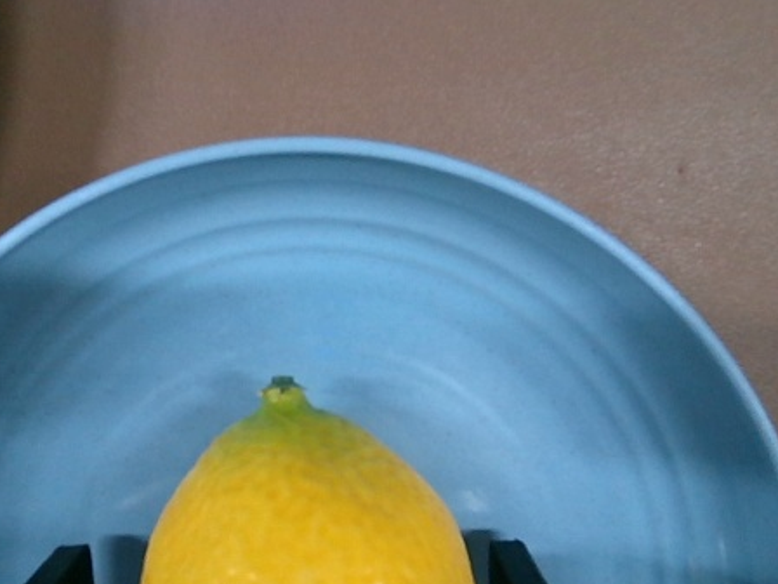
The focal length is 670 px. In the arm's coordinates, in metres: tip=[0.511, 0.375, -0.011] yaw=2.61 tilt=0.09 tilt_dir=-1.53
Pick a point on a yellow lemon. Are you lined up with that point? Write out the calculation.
Yellow lemon: pixel (308, 567)
Spot straight below the gripper: (293, 551)
Error right in the image ≈ 0.010 m
Error up in the image ≈ 0.026 m (measured in the arm's xy plane; from this camera angle, the point appears below the landing spot)
Image right, in the arm's axes = (cos(yaw), sin(yaw)) = (cos(2.61), sin(2.61)) = (-0.862, 0.507)
Image up, in the arm's axes = (-sin(yaw), cos(yaw)) = (-0.507, -0.862)
Move = error right × image right + error up × image up = 0.010 × (-0.862, 0.507) + 0.026 × (-0.507, -0.862) = (-0.022, -0.017) m
Goal = tip + move = (0.511, 0.375) + (-0.022, -0.017) = (0.489, 0.358) m
Distance to move = √((-0.022)² + (-0.017)²) = 0.028 m
Lined up (within 0.02 m)? 0.028 ≥ 0.02, so no
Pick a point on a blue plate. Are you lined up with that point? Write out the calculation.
Blue plate: pixel (560, 338)
Spot straight below the gripper: (293, 551)
Error right in the image ≈ 0.058 m
Error up in the image ≈ 0.054 m
Image right, in the arm's axes = (cos(yaw), sin(yaw)) = (cos(2.61), sin(2.61)) = (-0.862, 0.507)
Image up, in the arm's axes = (-sin(yaw), cos(yaw)) = (-0.507, -0.862)
Move = error right × image right + error up × image up = 0.058 × (-0.862, 0.507) + 0.054 × (-0.507, -0.862) = (-0.077, -0.017) m
Goal = tip + move = (0.511, 0.375) + (-0.077, -0.017) = (0.434, 0.358) m
Distance to move = √((-0.077)² + (-0.017)²) = 0.079 m
Lined up (within 0.02 m)? 0.079 ≥ 0.02, so no
